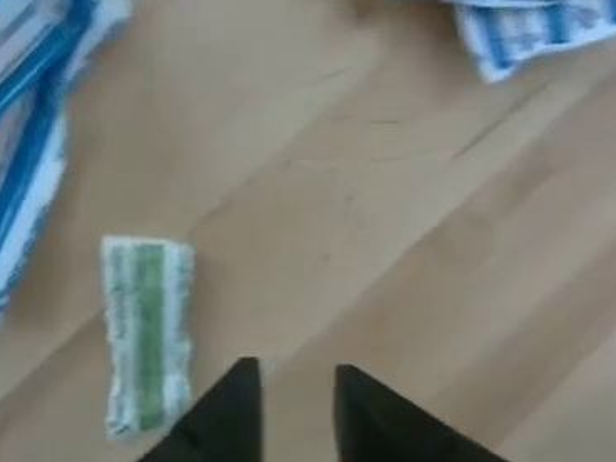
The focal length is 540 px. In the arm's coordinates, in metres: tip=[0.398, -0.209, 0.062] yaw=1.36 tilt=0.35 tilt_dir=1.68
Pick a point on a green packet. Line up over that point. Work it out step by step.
Green packet: at (144, 331)
Going straight down, the gripper lands at: (243, 327)
Error right in the picture ≈ -0.027 m
Error up in the picture ≈ 0.001 m
Picture right, in the arm's axes = (cos(yaw), sin(yaw)) = (cos(1.36), sin(1.36)) = (0.209, 0.978)
Picture up, in the arm's axes = (-sin(yaw), cos(yaw)) = (-0.978, 0.209)
Move = error right · picture right + error up · picture up = -0.027 · (0.209, 0.978) + 0.001 · (-0.978, 0.209) = (-0.007, -0.026) m
Goal = tip + move = (0.398, -0.209) + (-0.007, -0.026) = (0.391, -0.235) m
Length of the move = √((-0.007)² + (-0.026)²) = 0.027 m
Already lined up (within 0.02 m)? 0.027 ≥ 0.02, so no
